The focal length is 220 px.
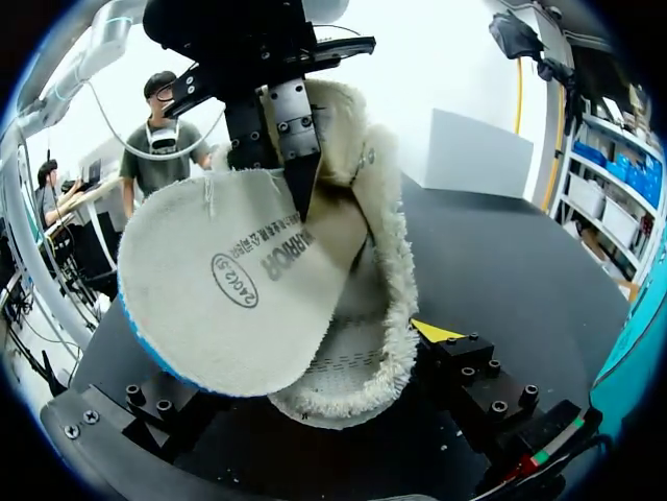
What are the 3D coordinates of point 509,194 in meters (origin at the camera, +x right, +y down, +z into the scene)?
(0.380, -0.115, 0.361)

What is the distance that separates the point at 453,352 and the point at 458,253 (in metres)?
0.15

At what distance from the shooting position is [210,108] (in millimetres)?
1074

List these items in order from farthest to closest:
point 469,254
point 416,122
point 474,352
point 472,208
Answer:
point 416,122, point 472,208, point 469,254, point 474,352

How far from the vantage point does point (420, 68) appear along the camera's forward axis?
3.047 feet

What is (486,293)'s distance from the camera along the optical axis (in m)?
0.14

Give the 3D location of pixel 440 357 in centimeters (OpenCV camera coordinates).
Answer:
(4.1, 4.2, 7.0)

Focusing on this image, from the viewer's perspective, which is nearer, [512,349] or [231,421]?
[231,421]

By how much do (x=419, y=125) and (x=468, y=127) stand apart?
89 mm

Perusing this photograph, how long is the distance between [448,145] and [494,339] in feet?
1.04

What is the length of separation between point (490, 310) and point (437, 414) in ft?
0.30

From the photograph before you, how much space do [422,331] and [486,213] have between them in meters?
0.28

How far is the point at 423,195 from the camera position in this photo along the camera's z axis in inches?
12.56

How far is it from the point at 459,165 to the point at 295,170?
1.102 ft

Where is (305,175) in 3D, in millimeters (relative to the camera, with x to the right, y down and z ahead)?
(-16, -40, 118)

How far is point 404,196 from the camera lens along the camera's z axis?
310 mm

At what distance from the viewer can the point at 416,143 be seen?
1.155 ft

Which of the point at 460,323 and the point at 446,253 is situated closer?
the point at 460,323

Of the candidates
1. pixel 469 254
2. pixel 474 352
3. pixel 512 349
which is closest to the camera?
pixel 474 352

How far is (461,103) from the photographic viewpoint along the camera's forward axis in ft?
3.37

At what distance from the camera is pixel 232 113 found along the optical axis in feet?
0.34

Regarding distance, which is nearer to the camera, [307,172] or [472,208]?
[307,172]

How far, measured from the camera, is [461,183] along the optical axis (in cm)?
34.6
